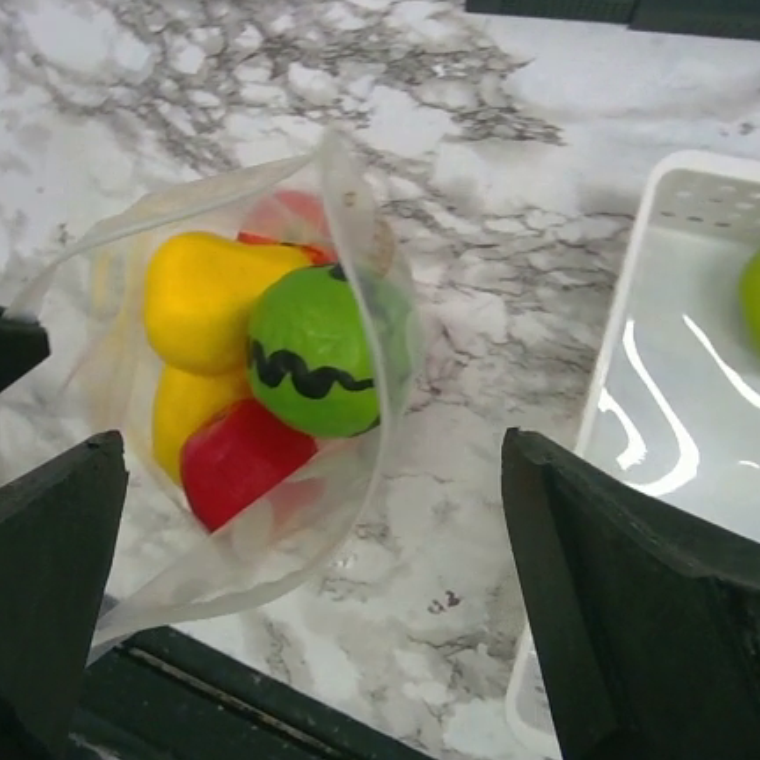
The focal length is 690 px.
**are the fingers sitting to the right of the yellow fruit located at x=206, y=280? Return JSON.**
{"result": true}

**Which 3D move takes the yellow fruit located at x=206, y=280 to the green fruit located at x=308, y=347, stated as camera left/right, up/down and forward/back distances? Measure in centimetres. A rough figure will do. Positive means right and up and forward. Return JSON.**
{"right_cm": 5, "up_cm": -3, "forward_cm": -5}

